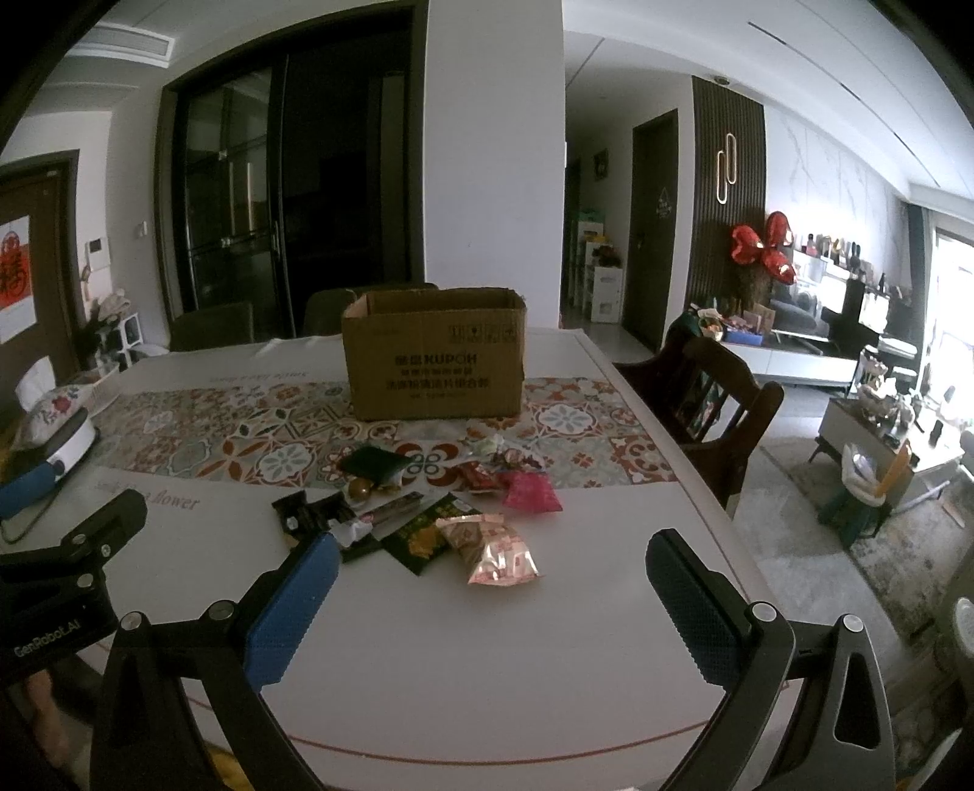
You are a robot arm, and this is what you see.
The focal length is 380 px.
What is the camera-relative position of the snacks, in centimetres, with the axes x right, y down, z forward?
(-5.0, 8.1, 34.1)

